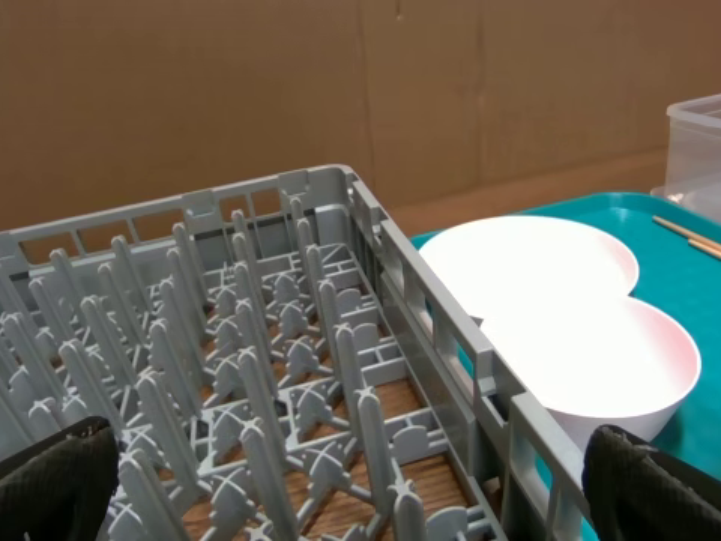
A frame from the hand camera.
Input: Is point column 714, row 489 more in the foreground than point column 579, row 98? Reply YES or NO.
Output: YES.
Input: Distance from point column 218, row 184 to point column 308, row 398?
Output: 32.6 cm.
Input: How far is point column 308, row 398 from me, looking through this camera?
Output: 32.2 cm.
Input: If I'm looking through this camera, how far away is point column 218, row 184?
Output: 55.8 cm.
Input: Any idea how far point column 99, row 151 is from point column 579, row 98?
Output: 58.2 cm.
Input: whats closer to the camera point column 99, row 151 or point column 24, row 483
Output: Point column 24, row 483.
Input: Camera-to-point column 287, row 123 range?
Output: 55.1 cm.
